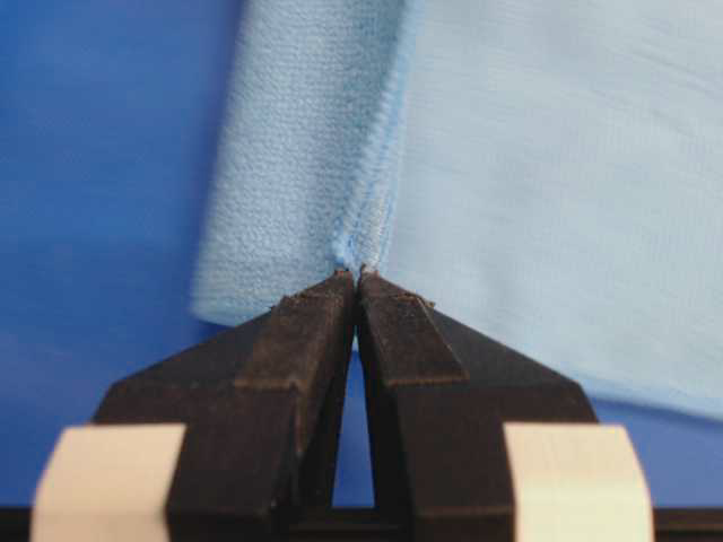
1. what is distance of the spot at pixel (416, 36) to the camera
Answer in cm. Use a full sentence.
Relative to the camera, the spot at pixel (416, 36) sits at a depth of 19.2 centimetres.
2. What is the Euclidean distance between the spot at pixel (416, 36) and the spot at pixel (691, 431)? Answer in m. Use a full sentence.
A string stretched from the spot at pixel (416, 36) to the spot at pixel (691, 431) would measure 0.134 metres.
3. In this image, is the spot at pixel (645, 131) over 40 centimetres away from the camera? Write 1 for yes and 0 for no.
0
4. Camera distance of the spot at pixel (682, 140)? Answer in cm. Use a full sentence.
The z-distance from the camera to the spot at pixel (682, 140) is 18.8 centimetres.
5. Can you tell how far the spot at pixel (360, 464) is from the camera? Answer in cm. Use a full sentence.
The distance from the camera to the spot at pixel (360, 464) is 17.7 centimetres.
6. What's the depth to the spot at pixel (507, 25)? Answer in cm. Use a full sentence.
The camera is separated from the spot at pixel (507, 25) by 19.4 centimetres.
